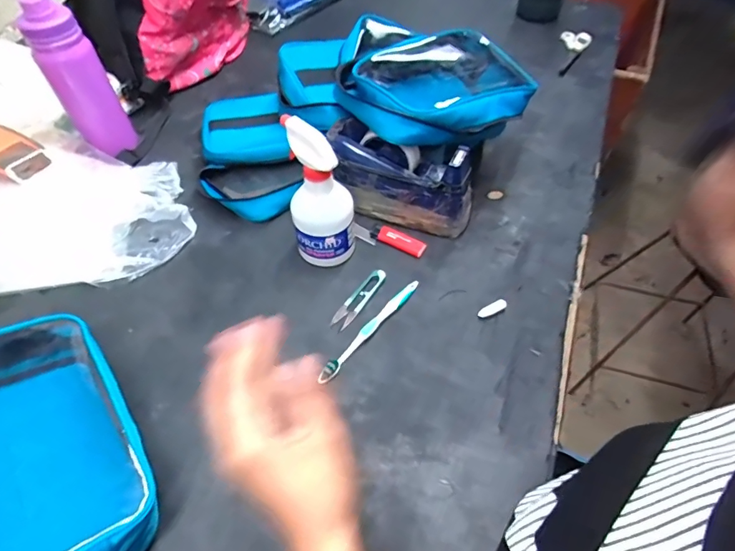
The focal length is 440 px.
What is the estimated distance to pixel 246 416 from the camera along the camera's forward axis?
0.867 ft

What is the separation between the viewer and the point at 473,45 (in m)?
0.69

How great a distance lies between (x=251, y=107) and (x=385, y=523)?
0.65 meters

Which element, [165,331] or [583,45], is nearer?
[165,331]

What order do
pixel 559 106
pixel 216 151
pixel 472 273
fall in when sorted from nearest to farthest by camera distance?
1. pixel 472 273
2. pixel 216 151
3. pixel 559 106

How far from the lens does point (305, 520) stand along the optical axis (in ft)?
0.86

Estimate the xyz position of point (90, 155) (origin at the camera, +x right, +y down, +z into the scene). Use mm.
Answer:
(-398, -173, 638)

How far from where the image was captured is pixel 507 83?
2.002ft

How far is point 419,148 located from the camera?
1.911 feet

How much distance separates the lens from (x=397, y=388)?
1.654 feet

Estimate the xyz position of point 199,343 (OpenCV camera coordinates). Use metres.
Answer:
(-0.201, 0.082, 0.531)

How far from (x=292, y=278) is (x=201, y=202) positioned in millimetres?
212

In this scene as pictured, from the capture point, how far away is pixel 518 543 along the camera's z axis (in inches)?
13.34

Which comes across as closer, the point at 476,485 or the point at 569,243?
the point at 476,485

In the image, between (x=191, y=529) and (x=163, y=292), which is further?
(x=163, y=292)

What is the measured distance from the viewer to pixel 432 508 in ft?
1.40

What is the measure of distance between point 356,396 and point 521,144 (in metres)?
0.51

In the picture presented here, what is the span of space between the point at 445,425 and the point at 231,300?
0.30m

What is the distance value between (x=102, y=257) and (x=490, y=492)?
582 millimetres

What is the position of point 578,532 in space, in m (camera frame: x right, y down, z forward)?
(0.129, 0.157, 0.270)

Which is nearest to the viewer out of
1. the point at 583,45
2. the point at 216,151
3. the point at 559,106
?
the point at 216,151

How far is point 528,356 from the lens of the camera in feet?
1.71

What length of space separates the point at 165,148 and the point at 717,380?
5.281 ft
